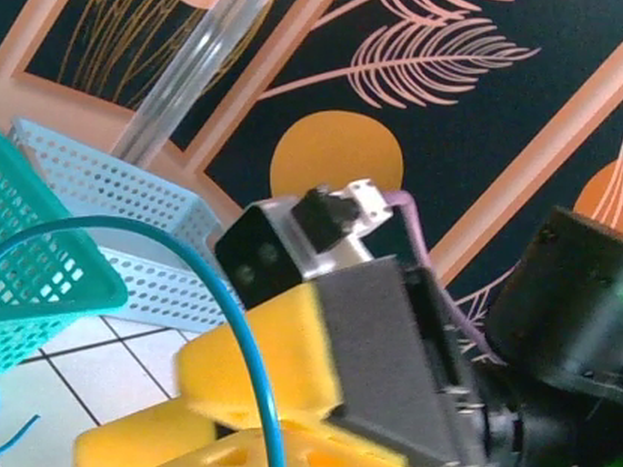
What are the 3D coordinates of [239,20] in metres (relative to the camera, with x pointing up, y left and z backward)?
(0.290, 0.099, -0.807)

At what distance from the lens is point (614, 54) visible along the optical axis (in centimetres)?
67.5

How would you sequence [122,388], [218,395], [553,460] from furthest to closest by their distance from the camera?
[122,388], [553,460], [218,395]

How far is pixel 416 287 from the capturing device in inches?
7.33

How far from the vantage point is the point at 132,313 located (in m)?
0.59

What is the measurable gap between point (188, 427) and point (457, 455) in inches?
4.03

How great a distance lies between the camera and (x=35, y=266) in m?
0.44

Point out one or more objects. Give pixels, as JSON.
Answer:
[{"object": "blue cable", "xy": [237, 332]}]

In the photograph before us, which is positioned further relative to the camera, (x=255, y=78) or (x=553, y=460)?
(x=255, y=78)

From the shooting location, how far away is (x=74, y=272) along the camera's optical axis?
430mm

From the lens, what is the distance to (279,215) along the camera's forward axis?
0.24 metres

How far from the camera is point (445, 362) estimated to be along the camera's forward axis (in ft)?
0.58

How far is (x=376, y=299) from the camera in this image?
0.520 feet

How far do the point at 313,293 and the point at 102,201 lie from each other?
0.62 metres

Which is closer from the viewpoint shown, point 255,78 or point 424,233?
point 424,233

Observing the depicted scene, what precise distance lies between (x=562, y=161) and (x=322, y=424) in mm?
634

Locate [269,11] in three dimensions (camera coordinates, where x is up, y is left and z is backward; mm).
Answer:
(302, 58, -811)

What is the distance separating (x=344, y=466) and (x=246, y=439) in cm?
1.6
